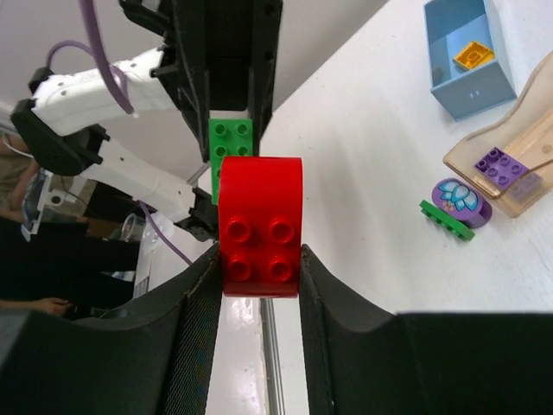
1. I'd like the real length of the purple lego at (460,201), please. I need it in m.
It comes to about 0.069 meters.
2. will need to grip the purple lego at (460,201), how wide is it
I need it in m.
It's about 0.039 meters across.
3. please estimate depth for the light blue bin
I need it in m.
About 0.501 meters from the camera.
